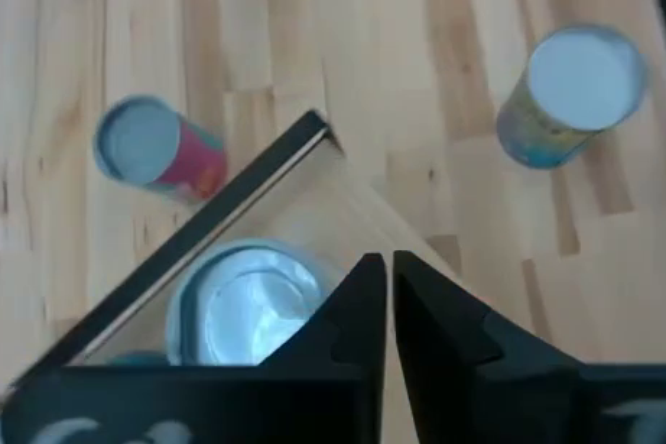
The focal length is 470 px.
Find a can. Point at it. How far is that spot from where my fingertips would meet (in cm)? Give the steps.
Where the fingertips would meet: at (386, 273), depth ≈ 11.0 cm
Can: at (580, 87), depth ≈ 27.4 cm
Ahead = object depth - fingertip depth = 27.4 - 11.0 = 16.4 cm
Right of the fingertips ≈ 13.0 cm
Down from the fingertips ≈ -8.0 cm
Straight-line distance = √(ahead² + right² + down²) = √(16.4² + 13.0² + (-8.0)²) = 22.4 cm
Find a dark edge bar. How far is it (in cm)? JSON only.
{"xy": [311, 123], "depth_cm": 20.2}
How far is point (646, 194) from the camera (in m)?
0.349
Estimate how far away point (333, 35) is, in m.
0.408
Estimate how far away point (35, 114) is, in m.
0.434
